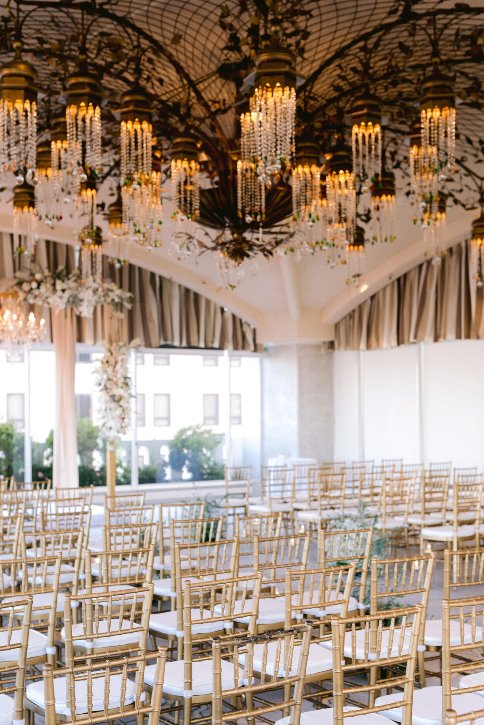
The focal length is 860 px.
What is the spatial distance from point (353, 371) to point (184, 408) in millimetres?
3444

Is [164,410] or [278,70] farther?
[164,410]

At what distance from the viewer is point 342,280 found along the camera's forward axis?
52.2ft

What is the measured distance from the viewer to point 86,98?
5.40 m

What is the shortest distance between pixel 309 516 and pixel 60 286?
4684mm

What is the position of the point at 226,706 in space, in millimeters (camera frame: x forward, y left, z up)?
(4740, 86, -1927)

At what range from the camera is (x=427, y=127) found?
5724 millimetres

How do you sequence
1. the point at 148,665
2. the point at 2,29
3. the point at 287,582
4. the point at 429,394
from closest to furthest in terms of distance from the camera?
the point at 287,582 → the point at 148,665 → the point at 2,29 → the point at 429,394

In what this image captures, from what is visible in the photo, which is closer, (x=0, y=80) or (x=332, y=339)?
(x=0, y=80)

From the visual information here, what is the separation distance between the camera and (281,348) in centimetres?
1766

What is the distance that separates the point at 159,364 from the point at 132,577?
37.4 ft

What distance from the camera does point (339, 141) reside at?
23.4 ft

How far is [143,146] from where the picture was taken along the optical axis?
594cm

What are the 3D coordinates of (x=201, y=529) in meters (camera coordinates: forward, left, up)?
(6.20, 0.29, -1.21)

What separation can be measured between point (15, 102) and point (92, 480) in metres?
11.0

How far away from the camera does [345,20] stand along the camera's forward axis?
277 inches

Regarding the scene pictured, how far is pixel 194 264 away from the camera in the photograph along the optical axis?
15.3 metres

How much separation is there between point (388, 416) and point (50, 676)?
562 inches

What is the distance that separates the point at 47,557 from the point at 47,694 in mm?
2007

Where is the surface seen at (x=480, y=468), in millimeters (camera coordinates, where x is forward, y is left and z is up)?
(14565, -4061, -1808)

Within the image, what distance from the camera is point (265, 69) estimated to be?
495cm

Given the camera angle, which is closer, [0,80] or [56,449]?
[0,80]

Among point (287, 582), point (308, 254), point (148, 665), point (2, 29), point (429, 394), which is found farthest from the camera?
point (429, 394)
